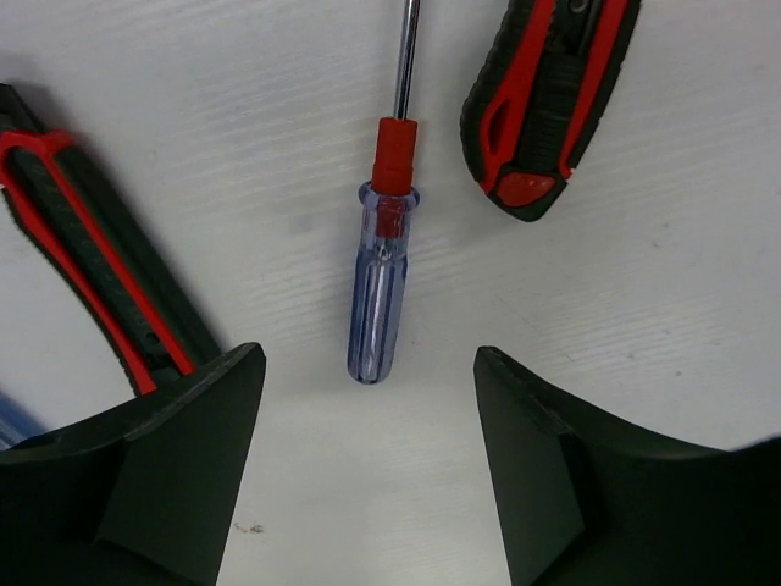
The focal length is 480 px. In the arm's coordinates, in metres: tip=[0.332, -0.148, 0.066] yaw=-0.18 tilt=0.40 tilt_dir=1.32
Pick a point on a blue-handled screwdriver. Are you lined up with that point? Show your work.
Blue-handled screwdriver: at (388, 198)
Going straight down, the gripper lands at: (368, 310)
Error right in the image ≈ 0.007 m
Error up in the image ≈ 0.042 m
Image right, in the arm's axes = (cos(yaw), sin(yaw)) = (cos(-0.18), sin(-0.18)) = (0.984, -0.179)
Image up, in the arm's axes = (-sin(yaw), cos(yaw)) = (0.179, 0.984)
Move = error right * image right + error up * image up = 0.007 * (0.984, -0.179) + 0.042 * (0.179, 0.984) = (0.014, 0.040) m
New position = tip + move = (0.332, -0.148) + (0.014, 0.040) = (0.346, -0.108) m
Distance to move = sqrt(0.014^2 + 0.040^2) = 0.042 m
Lined up (within 0.02 m)? 0.042 >= 0.02, so no
